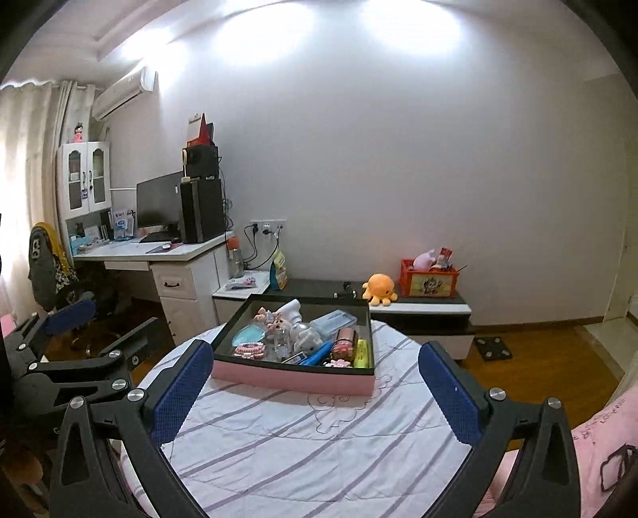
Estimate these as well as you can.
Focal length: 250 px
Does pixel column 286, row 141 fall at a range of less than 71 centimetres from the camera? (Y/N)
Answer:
N.
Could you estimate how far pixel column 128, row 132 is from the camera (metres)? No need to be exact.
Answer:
1.47 metres.
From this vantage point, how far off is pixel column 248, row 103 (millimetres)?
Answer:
1282 millimetres.
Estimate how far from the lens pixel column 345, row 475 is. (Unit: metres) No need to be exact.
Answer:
0.22 metres.
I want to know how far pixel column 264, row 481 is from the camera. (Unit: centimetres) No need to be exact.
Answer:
21 centimetres.
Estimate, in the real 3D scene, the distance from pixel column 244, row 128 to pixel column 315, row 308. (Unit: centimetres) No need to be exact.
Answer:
136 centimetres.
